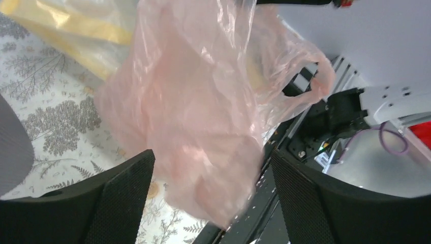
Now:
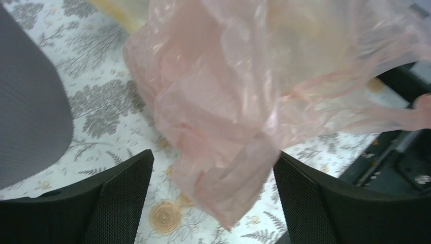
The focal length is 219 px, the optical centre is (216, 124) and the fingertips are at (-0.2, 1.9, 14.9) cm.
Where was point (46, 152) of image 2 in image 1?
[15, 174]
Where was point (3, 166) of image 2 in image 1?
out of view
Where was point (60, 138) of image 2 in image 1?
[26, 160]
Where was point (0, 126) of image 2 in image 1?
out of view
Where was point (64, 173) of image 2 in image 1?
[32, 190]
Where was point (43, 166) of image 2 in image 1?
[9, 187]
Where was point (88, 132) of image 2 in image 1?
[49, 151]
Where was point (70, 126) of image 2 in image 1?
[31, 147]
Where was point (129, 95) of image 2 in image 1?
[84, 114]
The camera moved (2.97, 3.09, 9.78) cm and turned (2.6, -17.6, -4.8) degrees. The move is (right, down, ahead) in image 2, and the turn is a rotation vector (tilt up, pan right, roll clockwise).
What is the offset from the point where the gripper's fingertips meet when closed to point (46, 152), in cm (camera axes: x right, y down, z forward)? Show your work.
In image 1: (15, 174)
Lens distortion: small
Corrected for the turn = (15, 174) rotated by (-2.6, 17.6, 4.8) degrees = (110, 163)
Disparity in x = 110 - 46 = 64 px
Pixels from centre = 110 - 216 = -106 px
Depth = (focal length * move right - pixels from centre * move ahead) / disparity = (219 * 2.97 - (-106) * 9.78) / 64 = (650.43 - (-1036.68)) / 64 = 1687.11 / 64 = 26.4 cm
Right of the camera ≈ -20.8 cm
Down from the camera ≈ 3.4 cm
Offset = (right, down, depth) - fingertips = (-20.8, 3.4, 26.4) - (-0.2, 1.9, 14.9) = (-20.6, 1.5, 11.5) cm
Would closing now pinch that exact spot? no
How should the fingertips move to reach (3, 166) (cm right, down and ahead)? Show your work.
In image 1: out of view, so can't triangulate
Depth by eye ≈ 22.6 cm
Right of the camera ≈ -22.3 cm
Down from the camera ≈ 4.4 cm
Offset = (right, down, depth) - fingertips = (-22.3, 4.4, 22.6) - (-0.2, 1.9, 14.9) = (-22.1, 2.5, 7.7) cm
Would closing now pinch that exact spot? no
